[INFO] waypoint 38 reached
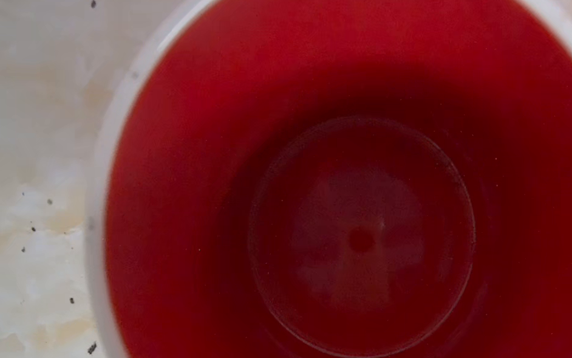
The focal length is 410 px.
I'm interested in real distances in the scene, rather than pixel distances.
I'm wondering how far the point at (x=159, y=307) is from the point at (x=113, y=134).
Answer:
3.0 centimeters
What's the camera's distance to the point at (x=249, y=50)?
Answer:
8.0 centimeters
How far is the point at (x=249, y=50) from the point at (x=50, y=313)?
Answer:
20.1 centimeters
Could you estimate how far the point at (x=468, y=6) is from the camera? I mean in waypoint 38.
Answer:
6.7 centimeters
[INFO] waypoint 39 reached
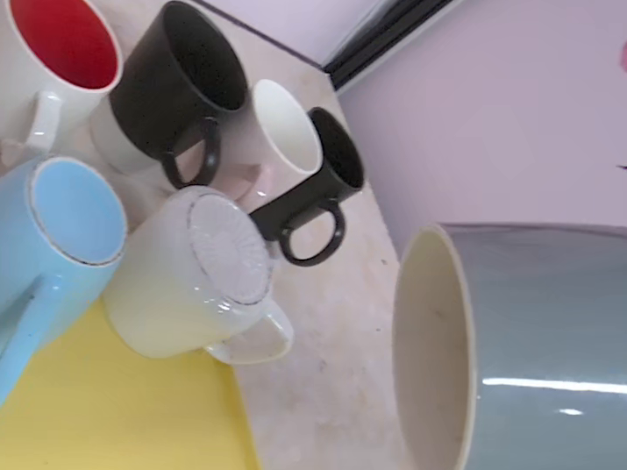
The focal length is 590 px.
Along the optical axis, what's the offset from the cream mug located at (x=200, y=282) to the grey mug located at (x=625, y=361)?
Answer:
-16.1 centimeters
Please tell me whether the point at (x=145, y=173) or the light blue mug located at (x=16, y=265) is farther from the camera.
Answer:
the point at (x=145, y=173)
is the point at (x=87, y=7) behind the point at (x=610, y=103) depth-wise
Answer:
no
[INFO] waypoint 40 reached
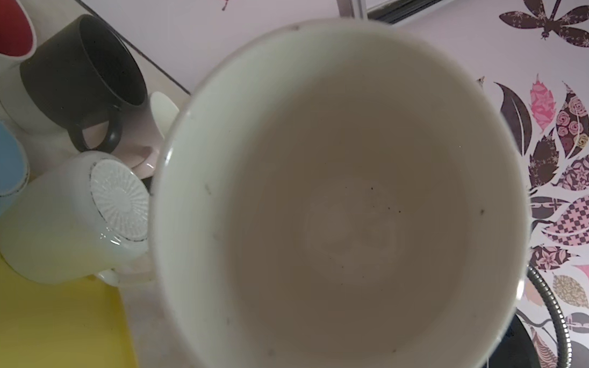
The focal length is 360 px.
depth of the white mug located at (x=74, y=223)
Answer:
28.8 centimeters
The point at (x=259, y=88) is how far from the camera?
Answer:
7.9 centimeters
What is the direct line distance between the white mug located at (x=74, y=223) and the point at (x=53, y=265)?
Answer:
5.1 centimeters
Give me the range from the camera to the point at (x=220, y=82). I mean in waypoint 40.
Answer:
7.4 centimeters
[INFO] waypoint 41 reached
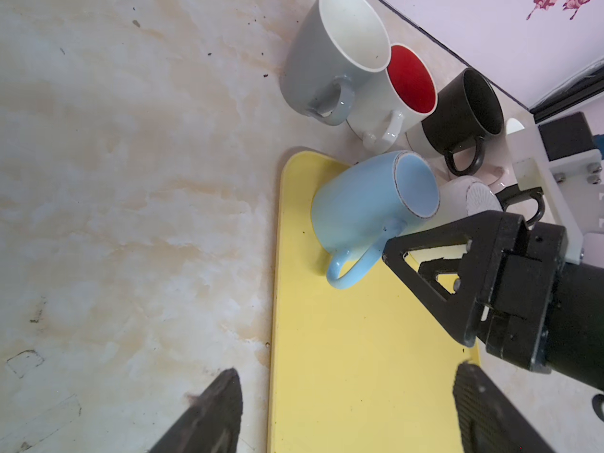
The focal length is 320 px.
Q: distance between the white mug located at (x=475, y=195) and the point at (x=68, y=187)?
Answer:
34.9 centimeters
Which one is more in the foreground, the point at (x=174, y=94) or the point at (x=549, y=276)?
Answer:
the point at (x=549, y=276)
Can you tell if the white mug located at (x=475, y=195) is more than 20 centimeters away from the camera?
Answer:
yes
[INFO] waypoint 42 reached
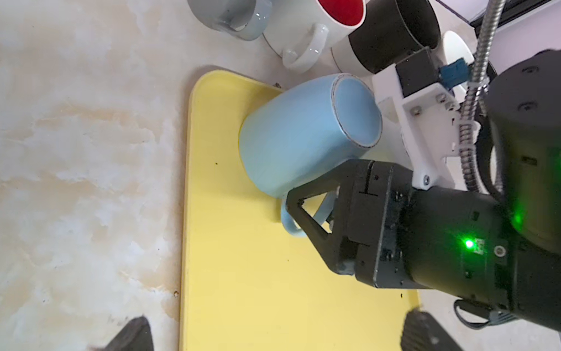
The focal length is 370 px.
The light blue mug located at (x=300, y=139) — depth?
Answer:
27.0 centimeters
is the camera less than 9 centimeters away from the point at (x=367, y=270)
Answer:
no
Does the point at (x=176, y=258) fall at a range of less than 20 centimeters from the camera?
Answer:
no
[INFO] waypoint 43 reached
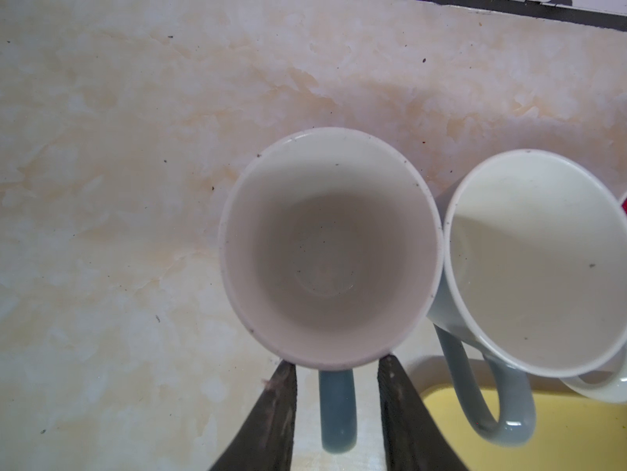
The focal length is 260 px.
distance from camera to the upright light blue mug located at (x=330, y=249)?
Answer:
19.7 centimeters
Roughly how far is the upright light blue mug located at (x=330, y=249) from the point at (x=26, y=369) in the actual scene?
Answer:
21.4 centimeters
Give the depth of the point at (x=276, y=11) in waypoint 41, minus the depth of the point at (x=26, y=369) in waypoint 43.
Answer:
17.4 centimeters
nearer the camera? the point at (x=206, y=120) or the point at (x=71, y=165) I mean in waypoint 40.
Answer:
the point at (x=206, y=120)
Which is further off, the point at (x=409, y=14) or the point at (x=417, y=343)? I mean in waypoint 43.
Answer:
the point at (x=409, y=14)
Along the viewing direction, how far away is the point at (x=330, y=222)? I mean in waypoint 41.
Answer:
29.7 centimeters
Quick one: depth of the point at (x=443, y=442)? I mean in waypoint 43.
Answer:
5.7 centimeters
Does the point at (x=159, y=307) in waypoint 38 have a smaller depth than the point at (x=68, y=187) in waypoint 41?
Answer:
yes
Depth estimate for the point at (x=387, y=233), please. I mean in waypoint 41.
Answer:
25.0 centimeters
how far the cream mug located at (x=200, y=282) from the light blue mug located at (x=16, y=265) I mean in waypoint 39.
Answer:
11.6 centimeters
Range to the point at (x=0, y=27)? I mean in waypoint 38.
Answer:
24.9 centimeters
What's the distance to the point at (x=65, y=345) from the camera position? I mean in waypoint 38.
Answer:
22.0 centimeters
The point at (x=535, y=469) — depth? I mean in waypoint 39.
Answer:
17.5 centimeters
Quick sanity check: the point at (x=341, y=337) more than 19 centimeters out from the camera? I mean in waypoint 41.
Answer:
yes
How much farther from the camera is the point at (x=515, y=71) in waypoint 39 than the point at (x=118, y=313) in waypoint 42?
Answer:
61.4 centimeters
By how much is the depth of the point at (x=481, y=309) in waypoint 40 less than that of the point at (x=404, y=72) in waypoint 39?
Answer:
87.0 centimeters
